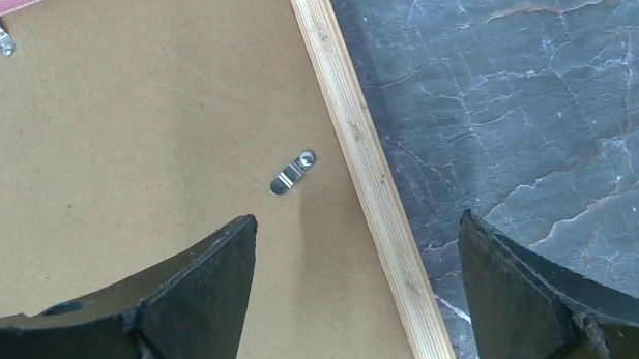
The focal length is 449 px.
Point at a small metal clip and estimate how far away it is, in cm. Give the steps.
Position in the image: (291, 173)
Edges: (273, 193), (312, 152)
Span in the image = sqrt((312 - 273)^2 + (193 - 152)^2) = 57 px
Actual span ≈ 2.5 cm
Distance = focal length * actual span / span in the image = 449 * 2.5 / 57 = 19.7 cm
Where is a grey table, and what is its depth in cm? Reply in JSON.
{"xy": [598, 81], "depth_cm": 19.3}
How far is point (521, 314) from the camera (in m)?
0.09
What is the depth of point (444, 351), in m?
0.19
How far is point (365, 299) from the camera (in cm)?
19.4
